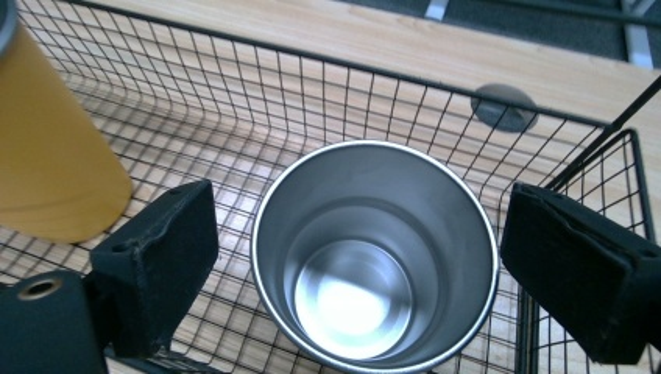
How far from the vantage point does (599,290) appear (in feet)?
0.20

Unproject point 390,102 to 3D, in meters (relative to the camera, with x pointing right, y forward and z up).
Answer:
(0.045, 0.254, 0.063)

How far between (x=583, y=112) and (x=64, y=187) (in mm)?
333

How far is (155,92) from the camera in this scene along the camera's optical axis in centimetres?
24.9

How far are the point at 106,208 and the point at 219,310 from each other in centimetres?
8.8

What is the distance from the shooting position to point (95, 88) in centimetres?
25.8

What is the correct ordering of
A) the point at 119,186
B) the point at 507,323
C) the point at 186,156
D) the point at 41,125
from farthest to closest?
1. the point at 186,156
2. the point at 119,186
3. the point at 507,323
4. the point at 41,125

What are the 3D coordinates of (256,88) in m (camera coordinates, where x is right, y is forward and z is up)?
(-0.056, 0.259, 0.076)

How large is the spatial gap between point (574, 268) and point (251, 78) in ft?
0.81

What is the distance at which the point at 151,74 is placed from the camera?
0.27m

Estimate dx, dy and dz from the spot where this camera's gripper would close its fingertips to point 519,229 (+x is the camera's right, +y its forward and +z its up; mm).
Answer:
(37, -31, -4)

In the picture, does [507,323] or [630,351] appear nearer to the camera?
[630,351]

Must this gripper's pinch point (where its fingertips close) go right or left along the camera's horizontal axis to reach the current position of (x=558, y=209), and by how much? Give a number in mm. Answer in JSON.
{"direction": "right", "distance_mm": 40}

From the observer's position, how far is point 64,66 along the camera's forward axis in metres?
0.27

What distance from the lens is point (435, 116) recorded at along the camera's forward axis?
0.811ft

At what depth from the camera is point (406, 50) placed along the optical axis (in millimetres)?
284

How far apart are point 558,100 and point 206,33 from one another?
0.25m

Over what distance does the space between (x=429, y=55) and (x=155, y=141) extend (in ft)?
0.73

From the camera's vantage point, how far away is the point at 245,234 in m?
0.20

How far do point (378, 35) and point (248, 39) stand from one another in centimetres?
15.5

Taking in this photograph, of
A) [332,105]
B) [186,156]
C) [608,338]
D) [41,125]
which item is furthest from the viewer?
[332,105]

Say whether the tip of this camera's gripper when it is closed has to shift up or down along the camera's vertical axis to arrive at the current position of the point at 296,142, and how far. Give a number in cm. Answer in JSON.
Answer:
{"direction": "up", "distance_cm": 3.7}

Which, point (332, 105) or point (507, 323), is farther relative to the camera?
point (332, 105)

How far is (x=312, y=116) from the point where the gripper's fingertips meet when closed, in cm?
14.7

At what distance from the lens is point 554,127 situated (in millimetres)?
244

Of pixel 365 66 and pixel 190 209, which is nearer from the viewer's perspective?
pixel 190 209

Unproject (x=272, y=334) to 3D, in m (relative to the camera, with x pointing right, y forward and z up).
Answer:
(-0.030, 0.173, -0.076)
